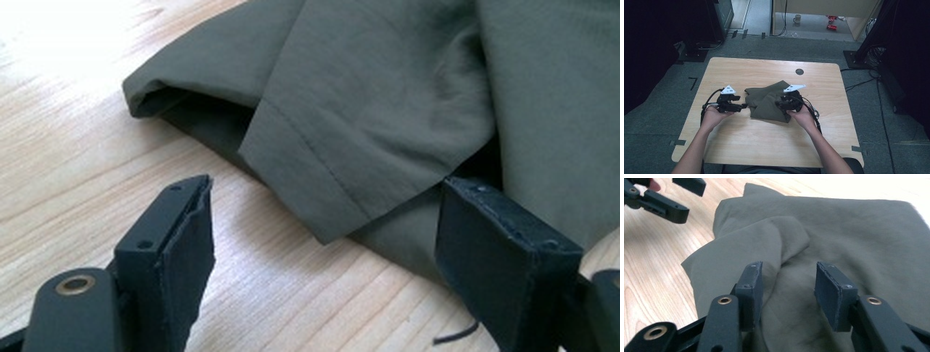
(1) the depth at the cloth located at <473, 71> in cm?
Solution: 15.4 cm
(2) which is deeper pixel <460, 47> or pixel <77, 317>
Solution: pixel <460, 47>
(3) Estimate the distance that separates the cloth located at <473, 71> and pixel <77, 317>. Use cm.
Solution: 14.7 cm
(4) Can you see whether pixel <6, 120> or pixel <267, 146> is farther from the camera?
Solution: pixel <6, 120>
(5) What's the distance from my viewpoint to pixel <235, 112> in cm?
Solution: 16.3 cm
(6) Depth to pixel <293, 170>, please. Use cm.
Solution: 12.9 cm
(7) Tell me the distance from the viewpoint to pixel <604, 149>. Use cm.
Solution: 14.9 cm
